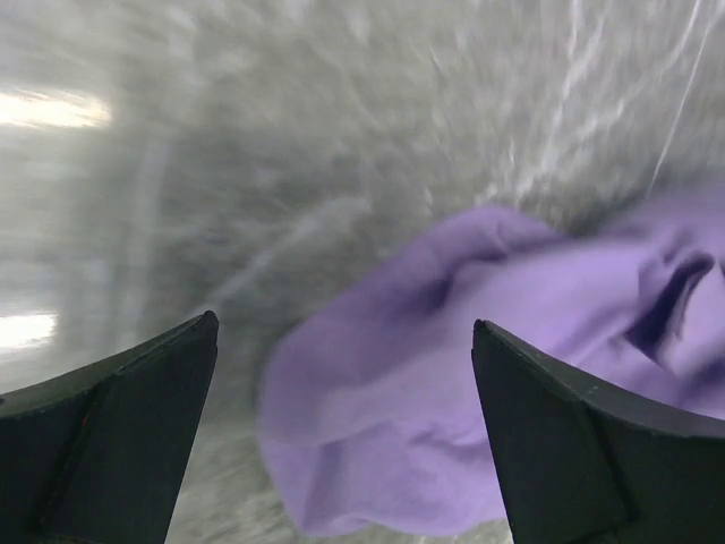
Q1. Checking: how far is the purple cloth at 421,383 from my camera right now?
A1. Roughly 211mm.

Q2. Say which is nearer to the lens: the spot at pixel 31,477 or the spot at pixel 135,309.
A2. The spot at pixel 31,477.

Q3. Estimate how far from the lens the spot at pixel 262,124 is.
A3. Roughly 177mm.

